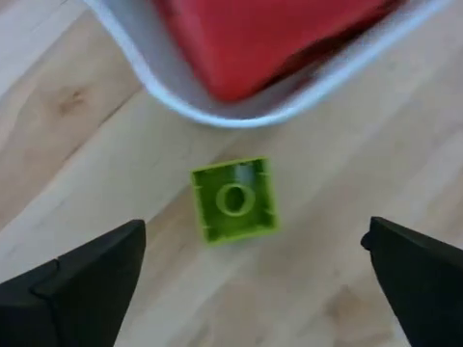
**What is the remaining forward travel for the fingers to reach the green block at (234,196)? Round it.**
2 cm

